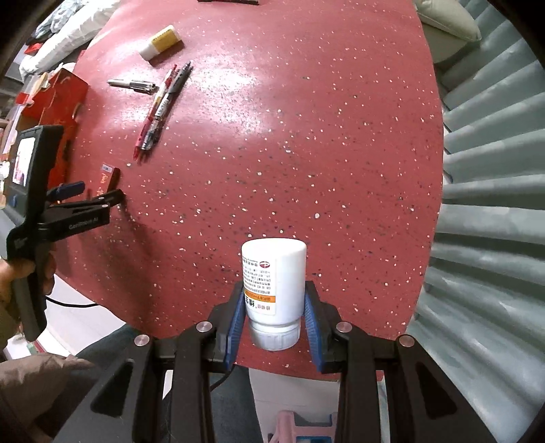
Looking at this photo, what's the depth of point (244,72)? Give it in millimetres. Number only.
199
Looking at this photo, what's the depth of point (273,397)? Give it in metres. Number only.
0.895
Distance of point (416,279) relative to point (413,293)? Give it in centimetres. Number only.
1.9
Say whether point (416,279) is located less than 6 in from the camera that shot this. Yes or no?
No.
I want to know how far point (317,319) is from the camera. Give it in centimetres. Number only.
8.2
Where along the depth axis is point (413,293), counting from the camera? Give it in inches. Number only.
8.5
